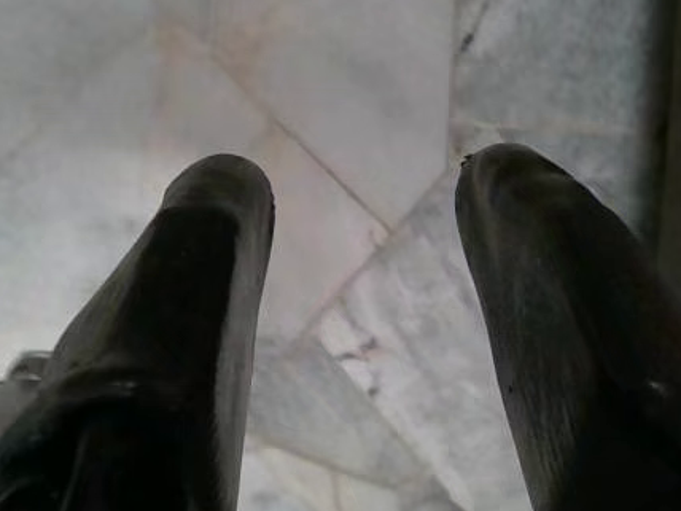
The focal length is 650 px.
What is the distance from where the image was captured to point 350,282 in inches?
27.02

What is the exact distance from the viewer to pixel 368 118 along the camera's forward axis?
667mm

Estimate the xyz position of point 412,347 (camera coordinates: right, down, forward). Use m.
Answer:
(0.080, 0.101, 0.709)

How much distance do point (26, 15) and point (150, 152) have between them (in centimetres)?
17.2

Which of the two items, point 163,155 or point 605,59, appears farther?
point 605,59

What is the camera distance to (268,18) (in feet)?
2.126

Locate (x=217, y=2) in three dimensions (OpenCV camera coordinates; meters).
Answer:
(-0.125, -0.256, 0.640)

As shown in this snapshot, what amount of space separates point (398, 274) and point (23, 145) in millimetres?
398

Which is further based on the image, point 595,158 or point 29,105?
point 595,158

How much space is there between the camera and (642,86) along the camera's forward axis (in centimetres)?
72.4

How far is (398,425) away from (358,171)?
287mm

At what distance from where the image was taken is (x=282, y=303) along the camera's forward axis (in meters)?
0.677

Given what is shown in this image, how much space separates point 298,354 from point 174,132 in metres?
0.263

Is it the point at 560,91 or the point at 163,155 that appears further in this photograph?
the point at 560,91

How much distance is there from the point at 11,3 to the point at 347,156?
1.164 feet

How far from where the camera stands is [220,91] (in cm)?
64.5

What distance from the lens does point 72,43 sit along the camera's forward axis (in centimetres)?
61.6

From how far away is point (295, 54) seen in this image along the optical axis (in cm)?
65.0

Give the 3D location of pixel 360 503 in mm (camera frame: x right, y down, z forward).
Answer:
(23, 278, 723)

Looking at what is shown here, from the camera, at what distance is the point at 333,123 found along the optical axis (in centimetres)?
66.1

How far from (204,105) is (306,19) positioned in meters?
0.137
